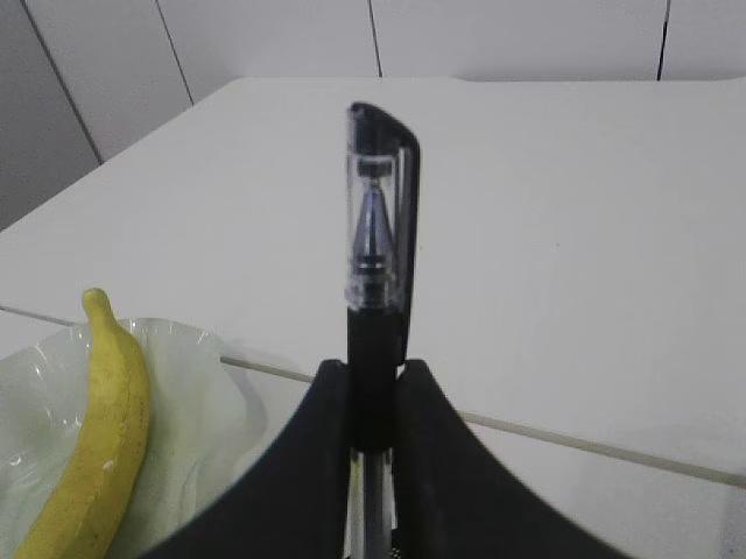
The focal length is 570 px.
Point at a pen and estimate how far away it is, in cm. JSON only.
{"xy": [381, 146], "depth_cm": 9.9}
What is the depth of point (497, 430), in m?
0.347
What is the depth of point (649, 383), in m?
0.354
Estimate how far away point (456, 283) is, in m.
0.465
